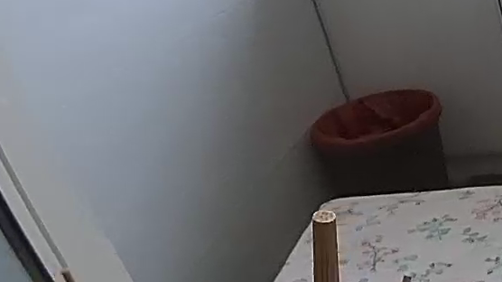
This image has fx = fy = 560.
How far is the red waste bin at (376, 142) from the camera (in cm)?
105.8
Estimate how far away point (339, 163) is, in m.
1.041
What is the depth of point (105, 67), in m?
0.657
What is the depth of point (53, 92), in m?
0.583
